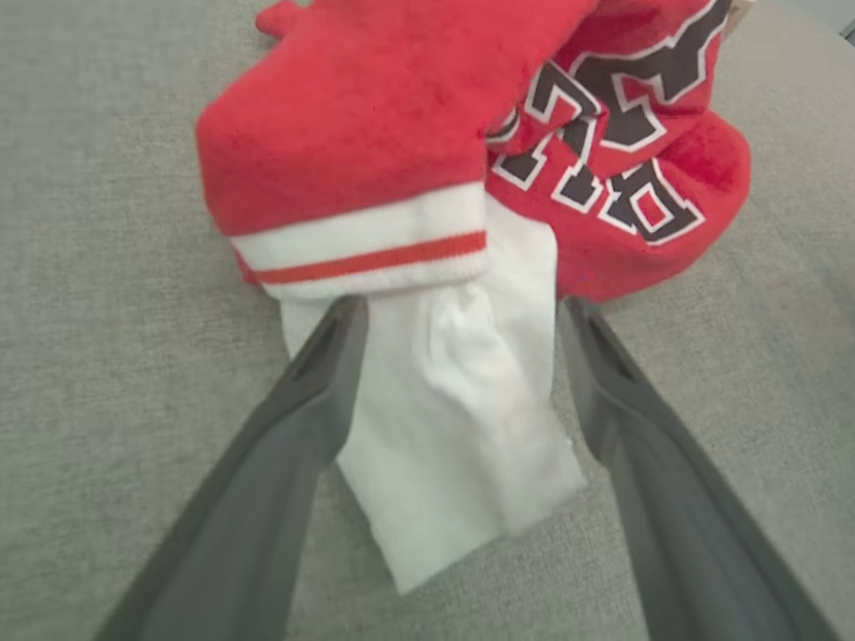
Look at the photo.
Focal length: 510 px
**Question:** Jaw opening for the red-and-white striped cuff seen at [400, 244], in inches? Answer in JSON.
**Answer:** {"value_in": 0.7}

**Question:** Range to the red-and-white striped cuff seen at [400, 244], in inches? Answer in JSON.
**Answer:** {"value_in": 4.1}

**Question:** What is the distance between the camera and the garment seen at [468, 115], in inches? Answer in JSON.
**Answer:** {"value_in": 3.9}

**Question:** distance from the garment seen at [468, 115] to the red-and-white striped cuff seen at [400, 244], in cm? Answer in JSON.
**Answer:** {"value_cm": 2.9}

